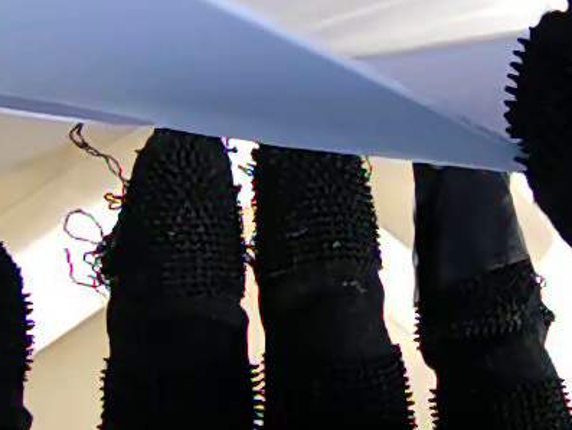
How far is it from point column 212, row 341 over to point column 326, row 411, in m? Approx. 0.021m.
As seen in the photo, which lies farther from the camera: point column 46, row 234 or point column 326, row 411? Point column 46, row 234.
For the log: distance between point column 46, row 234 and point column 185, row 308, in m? Approx. 0.347m.
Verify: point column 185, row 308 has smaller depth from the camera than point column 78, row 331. Yes.
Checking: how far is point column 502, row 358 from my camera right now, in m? Approx. 0.129m.
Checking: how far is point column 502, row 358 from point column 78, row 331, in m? Approx. 0.352m.
